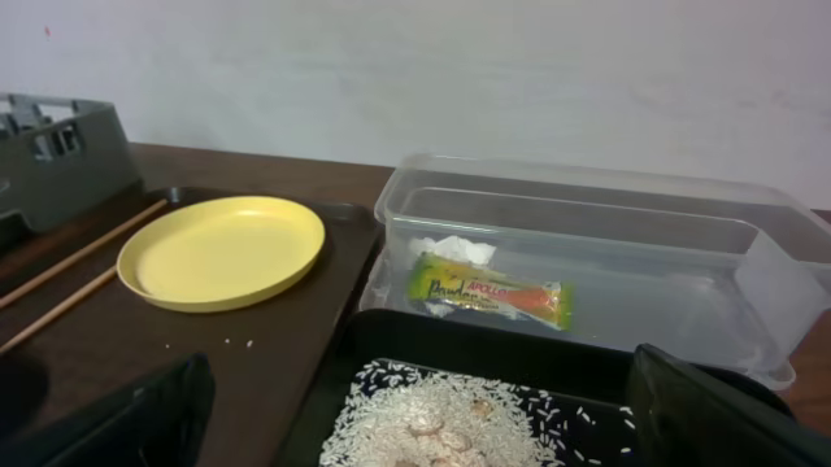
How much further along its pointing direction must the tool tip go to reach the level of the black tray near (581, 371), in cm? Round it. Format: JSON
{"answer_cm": 14}

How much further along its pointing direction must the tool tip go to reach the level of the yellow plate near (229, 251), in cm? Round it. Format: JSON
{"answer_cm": 30}

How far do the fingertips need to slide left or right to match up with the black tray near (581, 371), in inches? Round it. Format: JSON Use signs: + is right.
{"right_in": 4}

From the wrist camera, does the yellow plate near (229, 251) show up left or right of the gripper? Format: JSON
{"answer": "left"}

